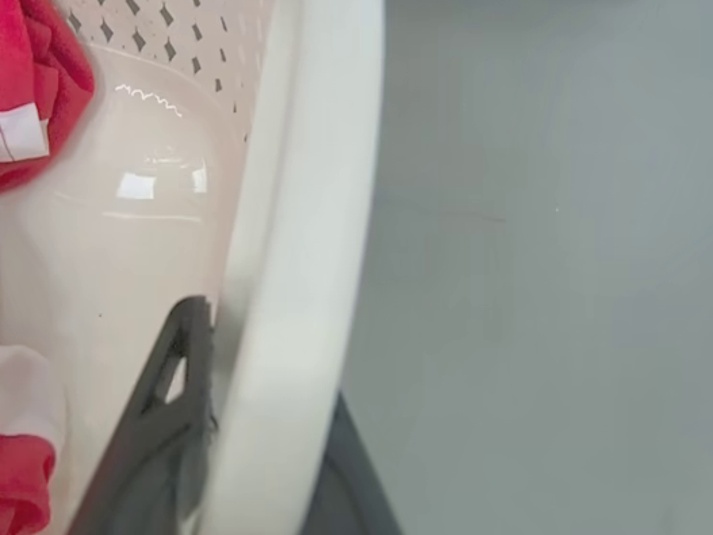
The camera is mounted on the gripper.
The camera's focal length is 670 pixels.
The z-distance from the camera to point <46, 309> is 197 mm.
Point <600, 179> sits 228 mm from the camera.
Point <585, 71> has a depth from the camera of 234 mm.
From where the picture was taken, point <660, 156> is about 230 mm away.
Comparing how far point <712, 14> and point <110, 220> are from the camera, the nearer is point <110, 220>.
Along the camera's viewing axis, point <566, 499> is 212 mm out.
The distance separating point <110, 220> and point <46, 309> is roughly 35 mm.
